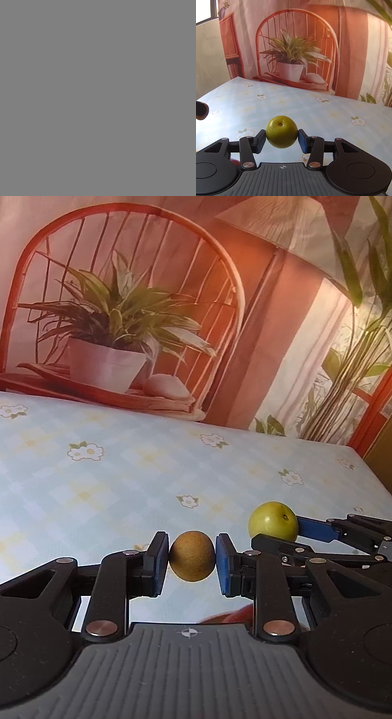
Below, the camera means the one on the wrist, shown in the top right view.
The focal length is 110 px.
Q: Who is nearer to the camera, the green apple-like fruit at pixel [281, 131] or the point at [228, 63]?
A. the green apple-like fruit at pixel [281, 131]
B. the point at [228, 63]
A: A.
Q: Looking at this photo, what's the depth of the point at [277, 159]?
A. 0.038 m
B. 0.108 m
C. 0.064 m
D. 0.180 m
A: D.
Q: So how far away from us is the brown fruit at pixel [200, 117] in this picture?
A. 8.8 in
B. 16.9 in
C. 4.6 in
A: C.
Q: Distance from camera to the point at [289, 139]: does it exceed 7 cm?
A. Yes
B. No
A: A.
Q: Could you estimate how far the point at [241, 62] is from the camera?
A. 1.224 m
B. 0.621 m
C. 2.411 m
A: B.
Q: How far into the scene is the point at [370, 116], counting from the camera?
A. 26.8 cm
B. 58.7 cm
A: A.
